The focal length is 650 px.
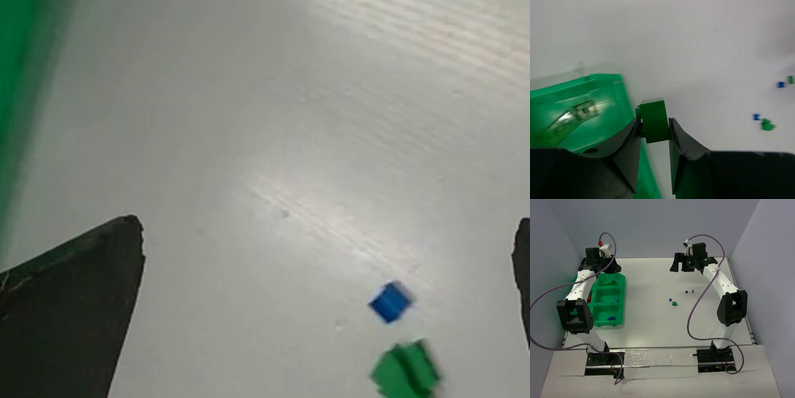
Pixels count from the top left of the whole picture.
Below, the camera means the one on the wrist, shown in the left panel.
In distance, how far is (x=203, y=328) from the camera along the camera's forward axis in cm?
42.9

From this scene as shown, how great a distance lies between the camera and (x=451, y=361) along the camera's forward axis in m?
0.34

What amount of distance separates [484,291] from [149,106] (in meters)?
0.24

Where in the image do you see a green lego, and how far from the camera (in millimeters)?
(405,375), 342 millimeters

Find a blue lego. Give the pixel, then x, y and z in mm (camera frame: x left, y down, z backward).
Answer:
[389,301], at (-68, 56, -352)

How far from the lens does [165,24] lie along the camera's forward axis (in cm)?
42.6

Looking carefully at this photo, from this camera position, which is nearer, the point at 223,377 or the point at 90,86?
the point at 223,377

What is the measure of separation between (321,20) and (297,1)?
2.0 centimetres

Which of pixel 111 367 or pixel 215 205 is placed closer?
pixel 111 367

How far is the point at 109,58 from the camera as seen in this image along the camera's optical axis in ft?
1.49

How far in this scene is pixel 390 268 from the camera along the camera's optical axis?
35.5 cm

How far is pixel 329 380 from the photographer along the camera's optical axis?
0.38 meters

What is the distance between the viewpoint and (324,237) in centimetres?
37.6

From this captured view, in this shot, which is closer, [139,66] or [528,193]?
[528,193]

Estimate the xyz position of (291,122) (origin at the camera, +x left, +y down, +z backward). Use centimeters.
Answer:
(-1.6, -4.5, -38.1)

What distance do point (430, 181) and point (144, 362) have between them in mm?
238

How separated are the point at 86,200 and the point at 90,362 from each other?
1.185 ft

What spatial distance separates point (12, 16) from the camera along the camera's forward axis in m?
0.45

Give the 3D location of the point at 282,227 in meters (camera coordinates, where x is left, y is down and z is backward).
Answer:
(-0.011, 0.016, -0.391)
